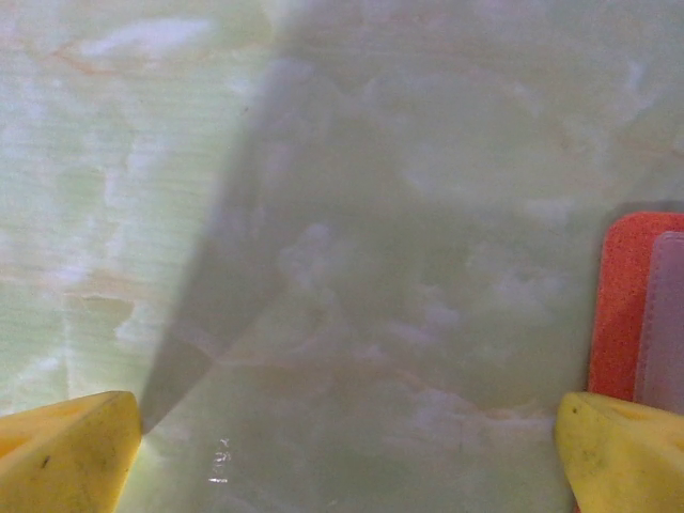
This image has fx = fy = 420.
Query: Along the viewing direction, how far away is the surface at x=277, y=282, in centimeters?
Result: 9.5 centimeters.
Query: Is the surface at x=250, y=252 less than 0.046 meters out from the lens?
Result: No.
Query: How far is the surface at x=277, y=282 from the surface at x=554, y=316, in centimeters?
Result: 6.3 centimeters.
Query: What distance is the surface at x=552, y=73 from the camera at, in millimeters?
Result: 95 millimeters.
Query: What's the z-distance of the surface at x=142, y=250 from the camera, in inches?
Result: 3.8 inches.
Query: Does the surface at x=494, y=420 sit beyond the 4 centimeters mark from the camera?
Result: Yes.
